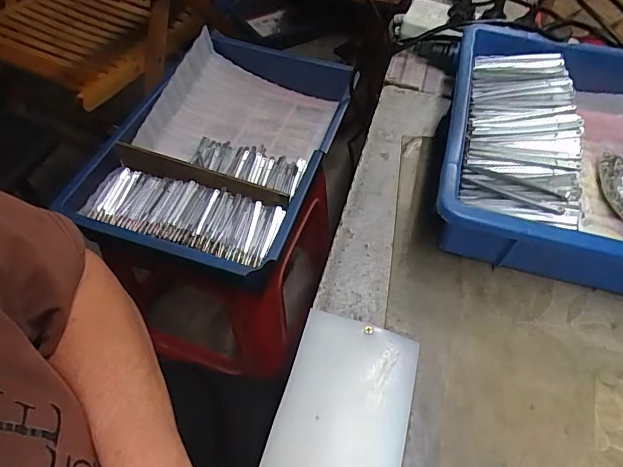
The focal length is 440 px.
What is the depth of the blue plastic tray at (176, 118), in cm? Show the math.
Endpoints: (55, 207), (349, 69)
True size: about 48.3 cm
Apparent size = sqrt((349 - 55)^2 + (207 - 69)^2) = 325 px
Distance = focal length * true size / apparent size = 440 * 48.3 / 325 = 65.4 cm
